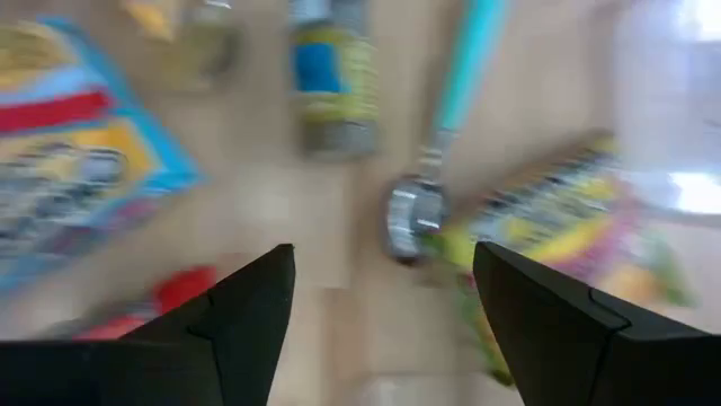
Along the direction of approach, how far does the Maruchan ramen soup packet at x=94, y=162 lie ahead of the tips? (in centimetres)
7.5
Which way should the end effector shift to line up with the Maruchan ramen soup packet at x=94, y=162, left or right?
left
